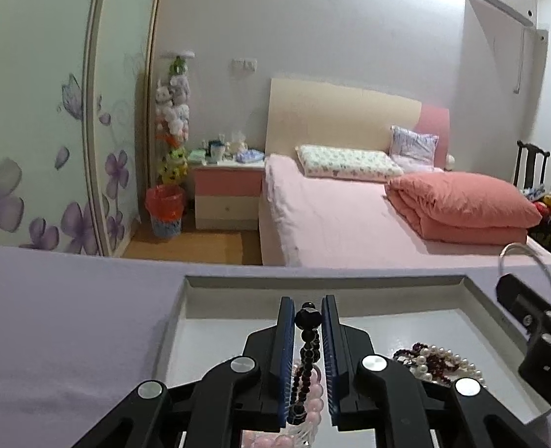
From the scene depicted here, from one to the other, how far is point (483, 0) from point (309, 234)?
2.626 meters

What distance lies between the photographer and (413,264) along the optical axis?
0.971 meters

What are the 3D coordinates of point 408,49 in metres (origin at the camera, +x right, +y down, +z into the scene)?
(0.985, -1.358, 1.886)

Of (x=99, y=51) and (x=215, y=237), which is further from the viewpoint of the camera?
(x=215, y=237)

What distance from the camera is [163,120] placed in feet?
5.997

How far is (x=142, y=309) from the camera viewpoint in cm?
27.9

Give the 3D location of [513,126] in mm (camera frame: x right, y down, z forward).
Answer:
(2282, -982, 2167)

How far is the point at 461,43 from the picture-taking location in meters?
1.853

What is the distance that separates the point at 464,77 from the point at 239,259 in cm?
230.2

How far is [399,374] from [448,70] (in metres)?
2.670

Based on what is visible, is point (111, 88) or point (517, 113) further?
point (517, 113)

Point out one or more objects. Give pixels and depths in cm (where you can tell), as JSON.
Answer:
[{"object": "pink pearl bracelet", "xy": [282, 439]}, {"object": "lilac cloth", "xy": [53, 333]}, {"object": "white tray", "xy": [191, 304], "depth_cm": 28.3}, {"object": "black bead strand", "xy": [307, 353]}]

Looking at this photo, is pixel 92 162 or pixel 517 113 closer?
pixel 92 162

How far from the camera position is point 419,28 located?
1810mm

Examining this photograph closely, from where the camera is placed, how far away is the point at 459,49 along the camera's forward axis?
1.877 meters

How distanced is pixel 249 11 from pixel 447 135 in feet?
5.908

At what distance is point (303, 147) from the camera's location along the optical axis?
1990mm

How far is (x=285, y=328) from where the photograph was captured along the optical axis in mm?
96
